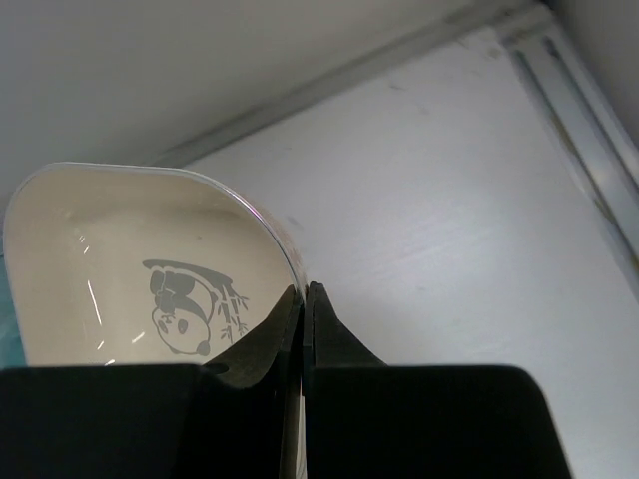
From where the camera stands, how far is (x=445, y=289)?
0.367 m

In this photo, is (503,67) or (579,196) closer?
(579,196)

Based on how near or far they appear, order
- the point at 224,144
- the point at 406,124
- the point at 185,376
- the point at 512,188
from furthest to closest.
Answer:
the point at 224,144, the point at 406,124, the point at 512,188, the point at 185,376

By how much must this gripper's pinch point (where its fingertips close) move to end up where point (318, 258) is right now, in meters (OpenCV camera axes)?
(0.002, -0.002, 0.258)

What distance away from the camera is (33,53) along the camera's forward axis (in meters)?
0.312

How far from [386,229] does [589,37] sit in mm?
275

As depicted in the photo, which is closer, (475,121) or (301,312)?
(301,312)

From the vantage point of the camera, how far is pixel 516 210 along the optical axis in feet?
1.192

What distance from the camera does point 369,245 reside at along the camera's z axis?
395 mm

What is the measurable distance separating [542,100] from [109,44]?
395 mm

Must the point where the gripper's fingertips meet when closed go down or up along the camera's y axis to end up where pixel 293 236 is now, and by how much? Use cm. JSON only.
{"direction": "up", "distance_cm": 2.6}

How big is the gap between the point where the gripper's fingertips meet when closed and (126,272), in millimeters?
108

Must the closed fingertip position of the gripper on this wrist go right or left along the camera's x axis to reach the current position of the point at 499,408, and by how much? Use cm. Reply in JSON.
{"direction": "right", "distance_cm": 1.9}

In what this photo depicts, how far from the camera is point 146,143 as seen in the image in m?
0.466

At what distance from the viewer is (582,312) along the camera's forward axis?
0.333 meters

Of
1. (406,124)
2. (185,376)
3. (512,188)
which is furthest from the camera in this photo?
(406,124)

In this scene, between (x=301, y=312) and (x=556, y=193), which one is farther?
(x=556, y=193)

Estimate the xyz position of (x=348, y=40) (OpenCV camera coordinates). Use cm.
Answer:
(2.8, -21.0, 40.7)

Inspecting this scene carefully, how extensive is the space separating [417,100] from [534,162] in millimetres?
131

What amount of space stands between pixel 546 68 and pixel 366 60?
0.598 feet

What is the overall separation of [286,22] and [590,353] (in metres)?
0.393

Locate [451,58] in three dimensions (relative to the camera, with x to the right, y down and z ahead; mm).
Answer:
(137, -193, 411)

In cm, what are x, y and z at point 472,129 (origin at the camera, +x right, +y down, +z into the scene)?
(15.0, -11.2, 38.9)

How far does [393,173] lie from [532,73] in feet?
0.545

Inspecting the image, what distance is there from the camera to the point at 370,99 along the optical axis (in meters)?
0.427

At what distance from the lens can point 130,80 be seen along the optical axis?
0.368 meters

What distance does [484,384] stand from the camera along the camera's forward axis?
3.2 centimetres
